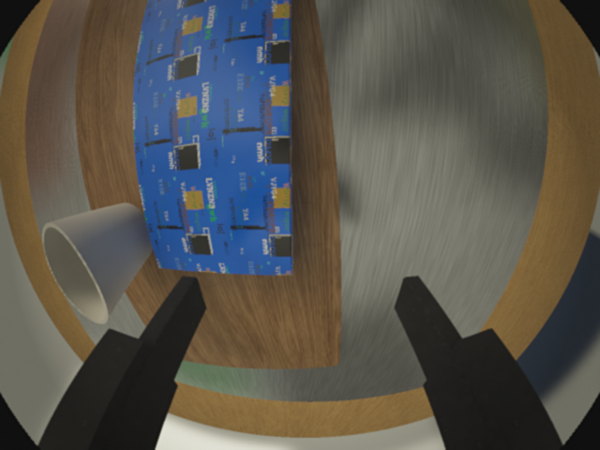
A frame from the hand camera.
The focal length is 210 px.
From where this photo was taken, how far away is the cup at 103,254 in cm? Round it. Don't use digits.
Nine centimetres.
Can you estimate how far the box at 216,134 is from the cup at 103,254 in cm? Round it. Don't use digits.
Ten centimetres.
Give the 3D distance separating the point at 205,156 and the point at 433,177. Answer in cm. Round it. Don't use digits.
Sixteen centimetres.
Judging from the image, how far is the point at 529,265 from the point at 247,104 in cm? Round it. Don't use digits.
Two hundred thirty-five centimetres.
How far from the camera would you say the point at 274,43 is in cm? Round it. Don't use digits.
Nine centimetres.
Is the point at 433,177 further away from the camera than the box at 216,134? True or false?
True.
